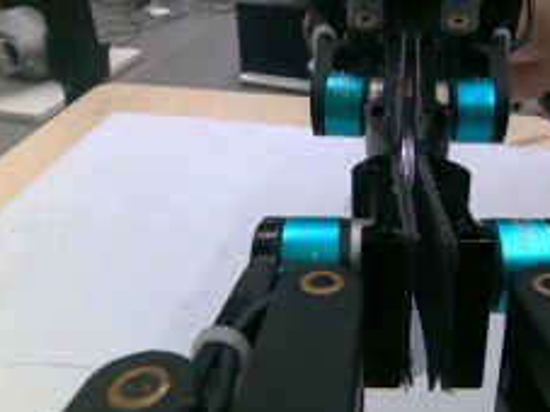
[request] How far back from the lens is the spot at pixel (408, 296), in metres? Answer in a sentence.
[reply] The camera sees the spot at pixel (408, 296) at a depth of 0.079 metres.
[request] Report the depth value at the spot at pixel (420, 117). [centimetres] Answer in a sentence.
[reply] From the viewpoint of this photo, the spot at pixel (420, 117) is 12.4 centimetres away.
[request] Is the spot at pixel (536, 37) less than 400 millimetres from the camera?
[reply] Yes
